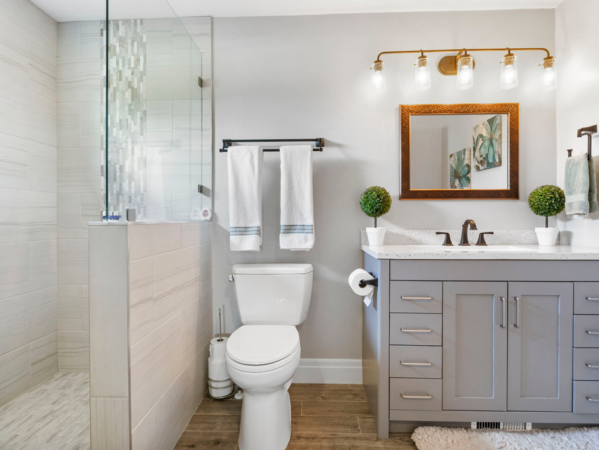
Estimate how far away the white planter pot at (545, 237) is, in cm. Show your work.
Endpoints: (535, 231), (558, 231)
Actual size ≈ 13.4 cm
Size in the image = 558 − 535 = 23 px
Focal length ≈ 340 px
Distance = focal length × actual size / size in the image = 340 × 13.4 / 23 = 198.1 cm
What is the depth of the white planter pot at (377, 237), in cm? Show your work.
Endpoints: (365, 230), (386, 230)
Actual size ≈ 11.8 cm
Size in the image = 386 − 365 = 21 px
Distance = focal length × actual size / size in the image = 340 × 11.8 / 21 = 191.0 cm
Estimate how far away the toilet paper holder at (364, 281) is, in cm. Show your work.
Endpoints: (349, 276), (377, 286)
Actual size ≈ 14.9 cm
Size in the image = √((377 − 349)² + (286 − 276)²) = 30 px
Distance = focal length × actual size / size in the image = 340 × 14.9 / 30 = 168.9 cm
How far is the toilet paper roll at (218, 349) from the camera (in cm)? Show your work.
Endpoints: (219, 337), (215, 361)
Actual size ≈ 14.1 cm
Size in the image = √((219 − 215)² + (361 − 337)²) = 24 px
Distance = focal length × actual size / size in the image = 340 × 14.1 / 24 = 199.8 cm
